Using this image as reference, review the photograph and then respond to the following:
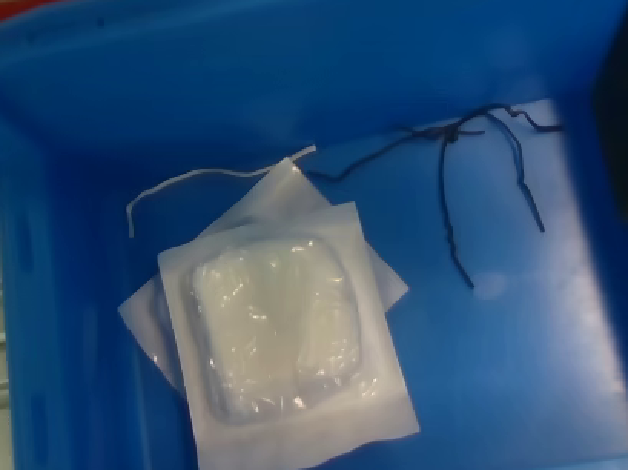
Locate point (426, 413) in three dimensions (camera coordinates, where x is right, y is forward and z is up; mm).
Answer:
(39, 332, -63)

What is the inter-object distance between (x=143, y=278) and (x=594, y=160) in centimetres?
17.2

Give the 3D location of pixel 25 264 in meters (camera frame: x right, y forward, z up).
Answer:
(-0.091, 0.292, -0.010)

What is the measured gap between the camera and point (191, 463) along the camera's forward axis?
33.6 centimetres

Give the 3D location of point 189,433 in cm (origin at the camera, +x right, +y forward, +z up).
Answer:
(-4.5, 33.9, -7.2)

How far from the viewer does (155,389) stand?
0.34m

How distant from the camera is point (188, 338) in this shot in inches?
12.59

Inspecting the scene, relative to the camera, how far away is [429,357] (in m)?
0.34

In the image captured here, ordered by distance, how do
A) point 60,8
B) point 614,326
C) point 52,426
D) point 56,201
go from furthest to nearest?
point 614,326 → point 56,201 → point 52,426 → point 60,8

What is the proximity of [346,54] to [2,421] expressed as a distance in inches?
7.44

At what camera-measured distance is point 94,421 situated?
30.3cm

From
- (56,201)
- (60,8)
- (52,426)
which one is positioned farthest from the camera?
(56,201)

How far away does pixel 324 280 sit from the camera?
329 mm

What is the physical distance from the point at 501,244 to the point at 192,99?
12.4 centimetres

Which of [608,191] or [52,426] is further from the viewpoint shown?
[608,191]

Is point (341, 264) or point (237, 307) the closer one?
point (237, 307)

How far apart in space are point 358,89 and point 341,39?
0.131ft

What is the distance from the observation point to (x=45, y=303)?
0.29 m

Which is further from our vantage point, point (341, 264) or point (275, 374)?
point (341, 264)

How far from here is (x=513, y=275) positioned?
0.34 meters

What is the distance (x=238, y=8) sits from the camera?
0.25 m

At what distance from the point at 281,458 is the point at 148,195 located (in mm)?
115

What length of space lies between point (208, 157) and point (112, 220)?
45 mm
